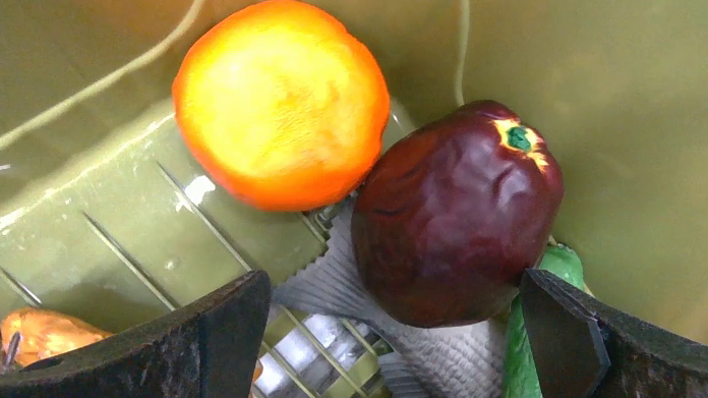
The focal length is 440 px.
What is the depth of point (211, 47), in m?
0.14
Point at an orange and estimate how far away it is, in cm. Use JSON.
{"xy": [282, 94], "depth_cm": 14.0}
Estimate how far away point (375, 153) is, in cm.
16.0
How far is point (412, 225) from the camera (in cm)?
14.0
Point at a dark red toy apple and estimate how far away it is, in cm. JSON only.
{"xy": [459, 201], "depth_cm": 13.6}
